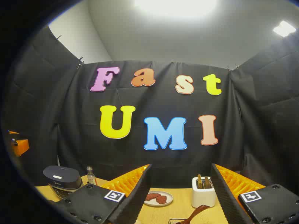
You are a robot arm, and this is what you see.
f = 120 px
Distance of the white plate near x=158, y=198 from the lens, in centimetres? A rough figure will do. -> roughly 55 cm
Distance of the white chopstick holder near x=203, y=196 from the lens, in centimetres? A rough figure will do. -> roughly 38 cm
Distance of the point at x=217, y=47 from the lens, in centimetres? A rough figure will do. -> roughly 206 cm
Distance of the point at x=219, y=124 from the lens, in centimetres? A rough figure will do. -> roughly 95 cm
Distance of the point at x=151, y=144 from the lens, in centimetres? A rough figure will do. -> roughly 95 cm
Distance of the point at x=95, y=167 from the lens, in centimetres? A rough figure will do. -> roughly 90 cm
